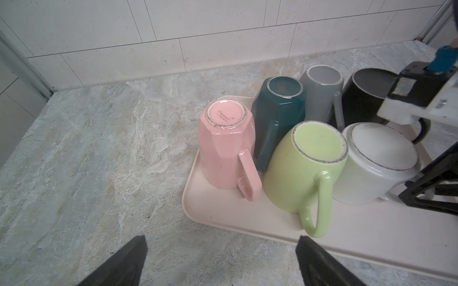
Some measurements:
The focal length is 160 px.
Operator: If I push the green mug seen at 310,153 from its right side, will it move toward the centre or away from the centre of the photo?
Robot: toward the centre
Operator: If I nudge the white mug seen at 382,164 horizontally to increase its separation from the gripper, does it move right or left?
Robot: right
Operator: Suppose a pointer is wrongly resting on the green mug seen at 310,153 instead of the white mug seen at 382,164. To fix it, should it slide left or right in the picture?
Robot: right
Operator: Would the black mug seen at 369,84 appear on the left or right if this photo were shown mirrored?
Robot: left
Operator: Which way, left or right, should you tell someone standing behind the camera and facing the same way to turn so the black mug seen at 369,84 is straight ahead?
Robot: right
